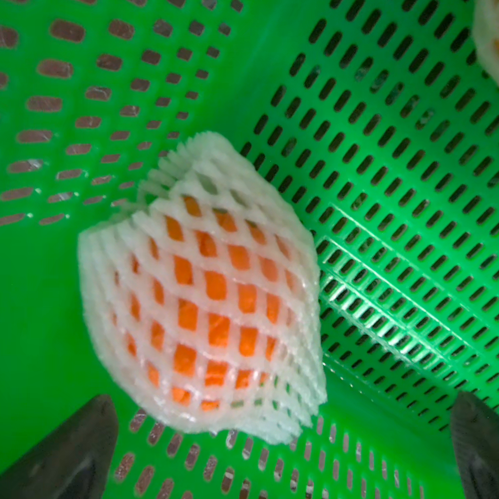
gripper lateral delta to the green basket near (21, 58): Left 4.5 cm.
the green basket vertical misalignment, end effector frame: Up 8.6 cm.
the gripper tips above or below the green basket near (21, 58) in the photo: Below.
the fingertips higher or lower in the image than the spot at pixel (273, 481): Higher.
